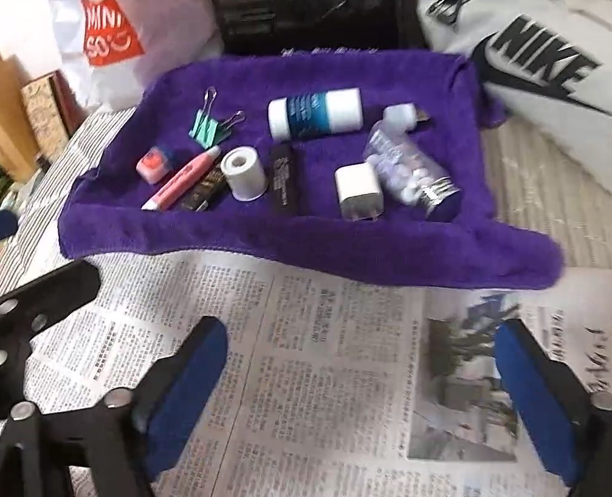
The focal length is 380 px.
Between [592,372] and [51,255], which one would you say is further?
[51,255]

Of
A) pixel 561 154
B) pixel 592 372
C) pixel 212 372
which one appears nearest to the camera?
pixel 212 372

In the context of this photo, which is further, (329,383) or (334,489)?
(329,383)

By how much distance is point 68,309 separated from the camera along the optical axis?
119 millimetres

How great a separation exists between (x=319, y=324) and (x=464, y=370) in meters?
0.09

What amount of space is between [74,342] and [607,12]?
1.556ft

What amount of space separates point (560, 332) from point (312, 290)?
15.8 centimetres

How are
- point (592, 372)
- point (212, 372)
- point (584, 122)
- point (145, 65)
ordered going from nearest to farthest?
point (212, 372) < point (592, 372) < point (584, 122) < point (145, 65)

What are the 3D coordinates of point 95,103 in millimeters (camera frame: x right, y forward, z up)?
(-297, 427, 188)

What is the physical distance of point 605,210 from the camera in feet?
0.72

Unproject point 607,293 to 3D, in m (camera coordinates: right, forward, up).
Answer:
(0.189, 0.180, -0.033)

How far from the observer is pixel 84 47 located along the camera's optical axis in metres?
0.34

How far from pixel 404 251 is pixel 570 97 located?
0.18m

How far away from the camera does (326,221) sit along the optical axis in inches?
8.69

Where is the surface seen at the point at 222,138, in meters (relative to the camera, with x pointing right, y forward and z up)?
(-0.080, 0.333, 0.100)

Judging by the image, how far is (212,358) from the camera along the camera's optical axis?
10.6 cm

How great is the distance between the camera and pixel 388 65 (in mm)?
317

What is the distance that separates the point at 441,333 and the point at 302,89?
0.887 feet

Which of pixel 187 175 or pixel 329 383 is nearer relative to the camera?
pixel 329 383

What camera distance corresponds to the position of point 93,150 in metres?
0.40

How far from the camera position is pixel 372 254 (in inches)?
8.57

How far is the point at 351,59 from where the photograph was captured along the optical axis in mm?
327

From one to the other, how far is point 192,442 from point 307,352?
0.300 feet
